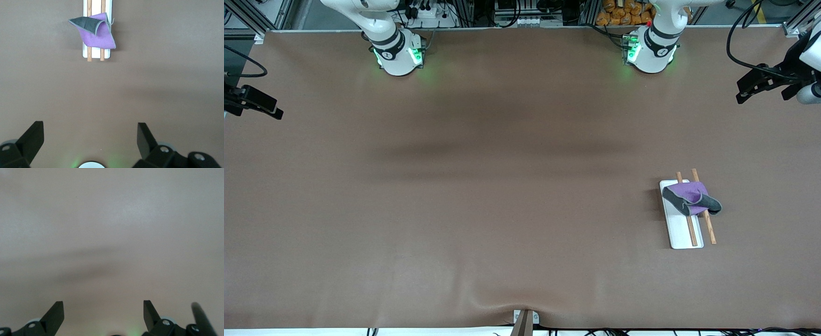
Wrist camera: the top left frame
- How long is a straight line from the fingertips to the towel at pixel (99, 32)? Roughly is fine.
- About 37cm from the towel at pixel (99, 32).
